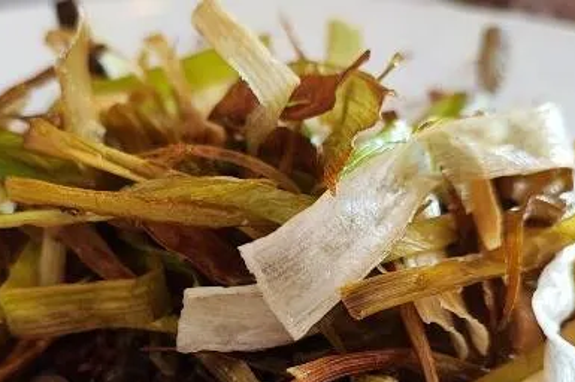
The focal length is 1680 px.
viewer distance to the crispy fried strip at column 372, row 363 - 0.304 m
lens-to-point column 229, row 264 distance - 0.315 m
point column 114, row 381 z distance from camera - 0.336 m
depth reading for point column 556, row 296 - 0.322 m
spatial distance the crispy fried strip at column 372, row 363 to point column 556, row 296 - 0.042 m
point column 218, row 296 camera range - 0.305 m
